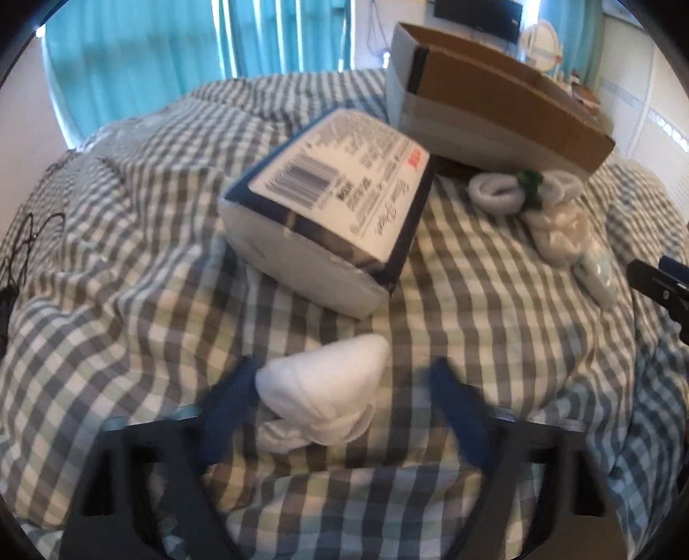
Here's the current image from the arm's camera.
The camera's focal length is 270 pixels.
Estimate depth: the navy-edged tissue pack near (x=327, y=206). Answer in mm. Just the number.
104

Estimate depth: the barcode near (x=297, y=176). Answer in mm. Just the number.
106

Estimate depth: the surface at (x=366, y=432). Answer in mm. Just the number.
104

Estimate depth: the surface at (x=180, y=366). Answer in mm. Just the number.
106

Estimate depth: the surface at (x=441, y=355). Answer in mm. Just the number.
118

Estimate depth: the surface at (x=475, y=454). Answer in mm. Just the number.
62

